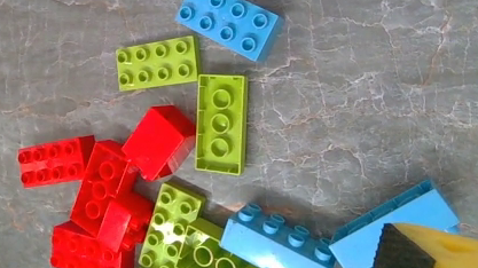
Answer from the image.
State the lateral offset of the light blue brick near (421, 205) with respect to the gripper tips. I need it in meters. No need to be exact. right by 0.12
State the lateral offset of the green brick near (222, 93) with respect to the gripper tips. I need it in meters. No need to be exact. right by 0.03
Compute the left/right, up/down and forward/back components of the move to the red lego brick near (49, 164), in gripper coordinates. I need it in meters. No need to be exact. left by 0.10 / down by 0.14 / forward by 0.21
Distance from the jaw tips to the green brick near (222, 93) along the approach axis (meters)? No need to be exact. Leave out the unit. 0.19
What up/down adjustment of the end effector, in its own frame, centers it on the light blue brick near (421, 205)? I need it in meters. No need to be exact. down by 0.09
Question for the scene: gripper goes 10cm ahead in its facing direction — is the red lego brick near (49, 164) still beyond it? yep
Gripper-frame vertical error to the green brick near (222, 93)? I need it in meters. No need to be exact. down by 0.07
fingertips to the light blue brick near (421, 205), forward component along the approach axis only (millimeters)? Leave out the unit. 105
